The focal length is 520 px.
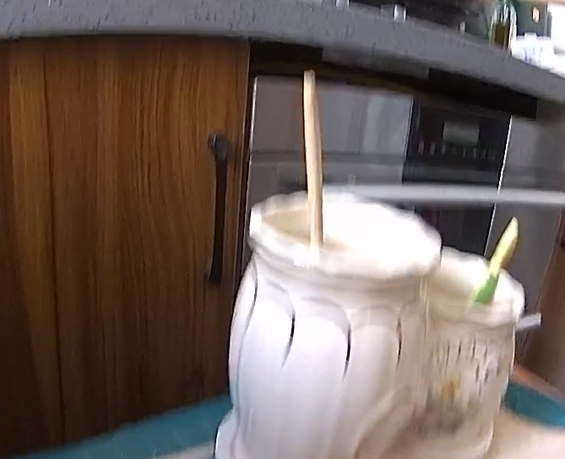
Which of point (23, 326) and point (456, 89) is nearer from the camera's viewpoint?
point (23, 326)

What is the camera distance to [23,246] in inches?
16.49

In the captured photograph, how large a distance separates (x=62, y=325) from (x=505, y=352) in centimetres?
38.7

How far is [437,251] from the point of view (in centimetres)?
21.8

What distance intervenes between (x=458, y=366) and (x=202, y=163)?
0.313 metres

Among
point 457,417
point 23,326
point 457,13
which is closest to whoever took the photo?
point 457,417

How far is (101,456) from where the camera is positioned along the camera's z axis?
0.265 m

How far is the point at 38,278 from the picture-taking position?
1.424 ft

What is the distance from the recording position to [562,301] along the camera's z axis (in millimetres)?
907

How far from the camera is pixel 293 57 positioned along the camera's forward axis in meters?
0.558

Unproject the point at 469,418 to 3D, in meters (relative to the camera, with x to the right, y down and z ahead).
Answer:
(0.106, 0.100, 0.262)

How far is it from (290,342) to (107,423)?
399mm

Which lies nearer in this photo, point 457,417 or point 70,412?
point 457,417

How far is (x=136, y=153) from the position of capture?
44.7 centimetres

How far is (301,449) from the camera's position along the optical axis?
218 millimetres

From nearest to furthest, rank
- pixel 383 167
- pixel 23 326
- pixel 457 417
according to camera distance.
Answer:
pixel 457 417, pixel 23 326, pixel 383 167

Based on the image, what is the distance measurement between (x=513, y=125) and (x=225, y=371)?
516 mm

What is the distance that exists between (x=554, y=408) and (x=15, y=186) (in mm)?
484

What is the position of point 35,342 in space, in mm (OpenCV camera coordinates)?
(-235, 102, 448)

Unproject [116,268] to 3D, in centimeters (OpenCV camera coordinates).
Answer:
(-15.5, 3.4, 47.0)

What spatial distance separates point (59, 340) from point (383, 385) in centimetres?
36.3

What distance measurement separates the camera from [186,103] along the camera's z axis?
456mm

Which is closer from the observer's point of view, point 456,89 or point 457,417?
point 457,417
